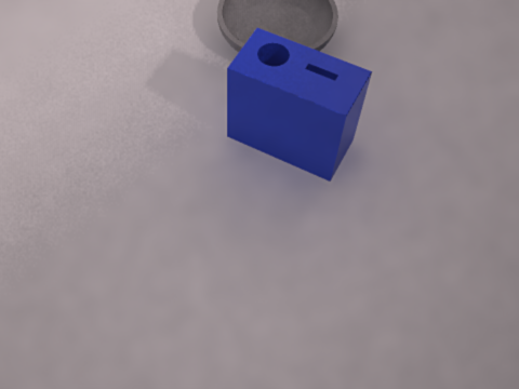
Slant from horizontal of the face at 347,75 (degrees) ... 0
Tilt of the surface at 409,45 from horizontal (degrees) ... 0
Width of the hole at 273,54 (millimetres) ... 22
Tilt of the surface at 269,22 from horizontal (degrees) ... 0
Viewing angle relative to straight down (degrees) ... 32
